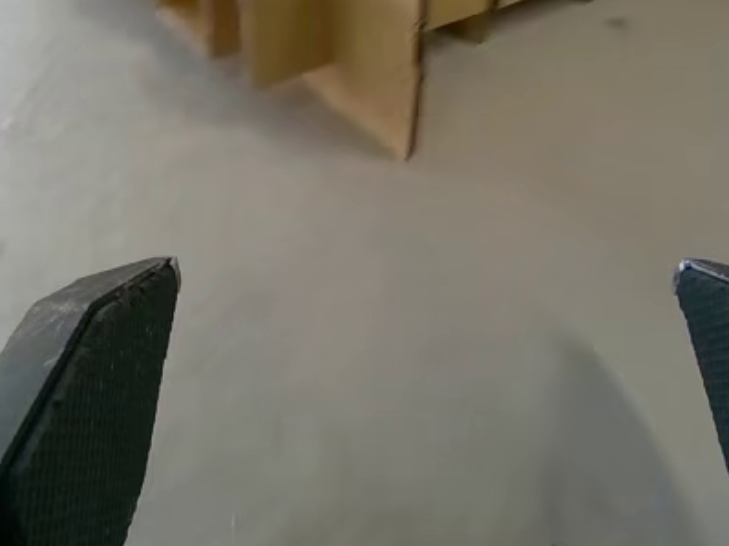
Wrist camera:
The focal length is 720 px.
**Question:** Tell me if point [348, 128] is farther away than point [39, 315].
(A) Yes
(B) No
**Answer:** A

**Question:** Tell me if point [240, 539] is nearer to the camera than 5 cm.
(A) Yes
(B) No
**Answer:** B

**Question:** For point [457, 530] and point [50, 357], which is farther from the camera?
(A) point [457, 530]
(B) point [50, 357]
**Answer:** A

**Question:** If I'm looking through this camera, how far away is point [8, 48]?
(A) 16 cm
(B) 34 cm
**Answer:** A

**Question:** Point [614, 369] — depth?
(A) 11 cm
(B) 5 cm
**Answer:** A

